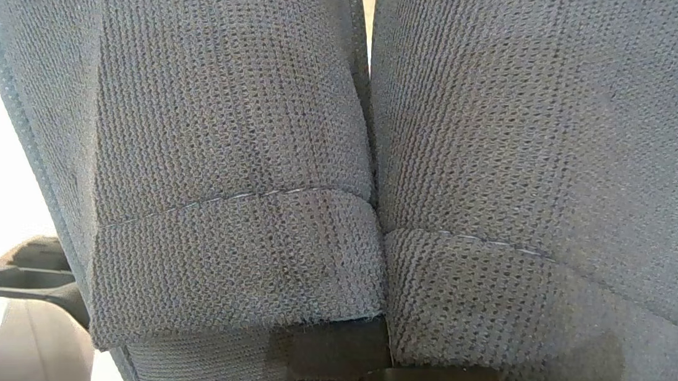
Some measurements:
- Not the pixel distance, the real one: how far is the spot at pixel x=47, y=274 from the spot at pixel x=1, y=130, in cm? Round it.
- Approximately 30 cm.
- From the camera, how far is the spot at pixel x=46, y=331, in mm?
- Roughly 304 mm.
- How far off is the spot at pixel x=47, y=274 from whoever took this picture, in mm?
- It's 368 mm away.
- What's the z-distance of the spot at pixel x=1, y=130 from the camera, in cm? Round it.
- Roughly 53 cm.
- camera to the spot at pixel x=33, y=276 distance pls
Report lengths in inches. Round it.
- About 14 in.
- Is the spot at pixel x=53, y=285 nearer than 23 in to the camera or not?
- Yes
